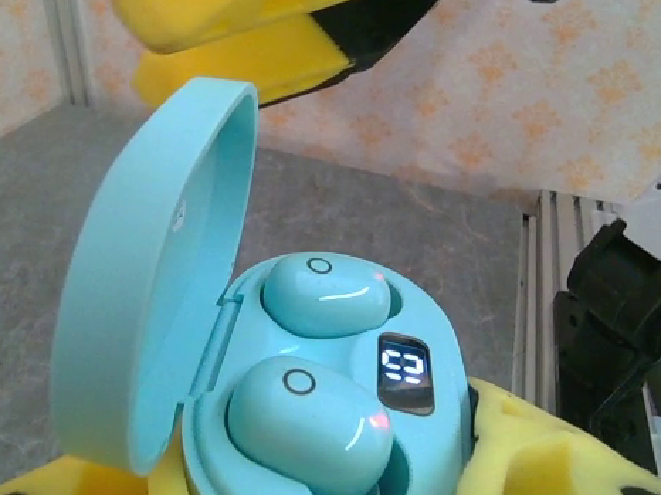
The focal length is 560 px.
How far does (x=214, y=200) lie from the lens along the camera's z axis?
93 millimetres

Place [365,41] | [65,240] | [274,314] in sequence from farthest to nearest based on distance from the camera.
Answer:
[65,240], [365,41], [274,314]

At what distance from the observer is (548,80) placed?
677 millimetres

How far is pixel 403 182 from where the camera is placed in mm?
744

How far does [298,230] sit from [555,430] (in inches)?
22.53

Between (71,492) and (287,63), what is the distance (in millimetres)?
131

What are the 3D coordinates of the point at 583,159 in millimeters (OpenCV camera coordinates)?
(327, -114, 721)

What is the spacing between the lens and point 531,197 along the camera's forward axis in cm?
77.3

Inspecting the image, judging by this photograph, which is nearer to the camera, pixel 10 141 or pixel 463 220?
pixel 463 220

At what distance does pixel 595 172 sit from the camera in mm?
727

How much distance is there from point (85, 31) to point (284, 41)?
0.797 meters

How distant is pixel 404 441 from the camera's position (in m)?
0.073

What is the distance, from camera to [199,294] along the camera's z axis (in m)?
0.089

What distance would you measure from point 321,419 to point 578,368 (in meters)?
0.481

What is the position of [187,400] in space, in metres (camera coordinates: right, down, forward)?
(-0.019, 0.020, 0.074)

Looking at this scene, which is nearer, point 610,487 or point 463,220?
point 610,487

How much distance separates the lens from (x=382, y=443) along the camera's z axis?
0.068 m

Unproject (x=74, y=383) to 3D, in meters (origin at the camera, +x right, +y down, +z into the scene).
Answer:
(-0.024, 0.013, 0.052)

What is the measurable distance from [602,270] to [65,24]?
78.7 cm

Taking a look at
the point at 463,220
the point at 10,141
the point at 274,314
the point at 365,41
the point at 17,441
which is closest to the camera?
the point at 274,314

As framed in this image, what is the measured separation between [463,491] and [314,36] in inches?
5.52

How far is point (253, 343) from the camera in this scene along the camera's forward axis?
0.083 m

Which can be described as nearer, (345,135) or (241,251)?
(241,251)
